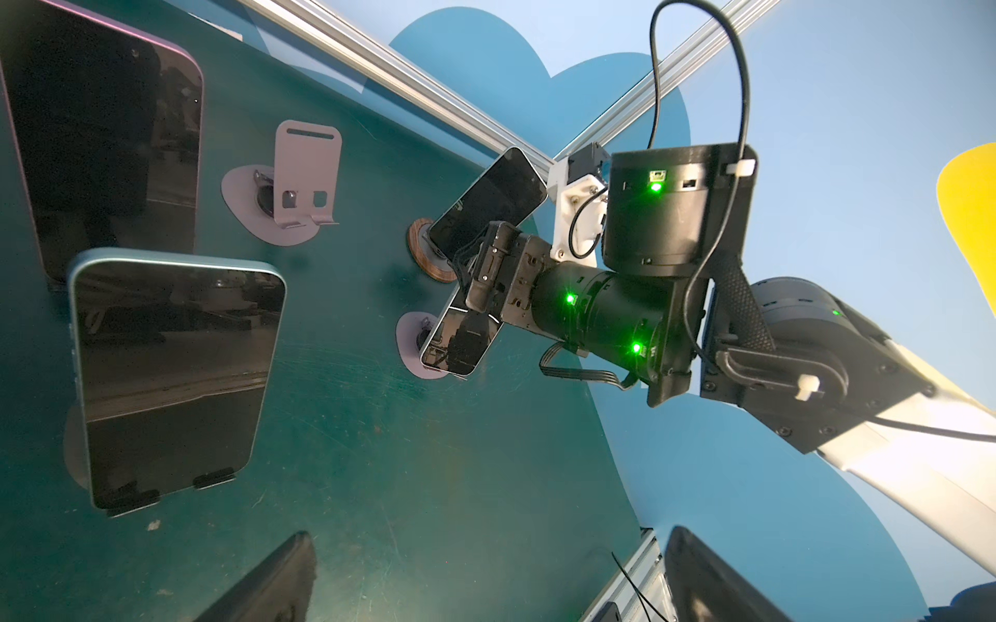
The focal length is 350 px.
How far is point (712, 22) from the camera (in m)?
0.535
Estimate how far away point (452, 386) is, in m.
0.431
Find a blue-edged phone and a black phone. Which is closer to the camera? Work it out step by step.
Blue-edged phone: pixel (174, 325), depth ≈ 14.8 cm
Black phone: pixel (506, 193), depth ≈ 39.7 cm
Comparison: 14.8 < 39.7
Answer: blue-edged phone
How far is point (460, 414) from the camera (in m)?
0.424
